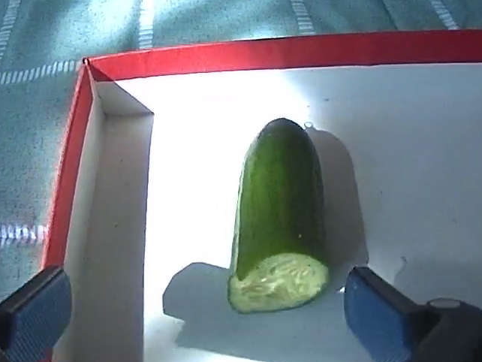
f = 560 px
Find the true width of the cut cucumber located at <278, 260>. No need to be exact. Probably around 3 centimeters.
